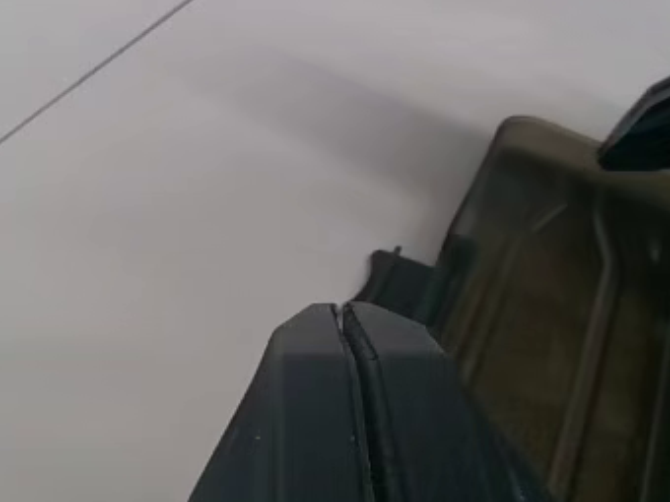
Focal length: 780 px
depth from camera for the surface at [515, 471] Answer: 6.6 centimetres.
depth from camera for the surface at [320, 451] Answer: 6.4 centimetres.
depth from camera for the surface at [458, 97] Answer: 32.5 centimetres.
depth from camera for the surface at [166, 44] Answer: 32.2 centimetres.
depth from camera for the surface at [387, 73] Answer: 32.9 centimetres.
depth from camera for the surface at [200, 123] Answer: 29.0 centimetres.
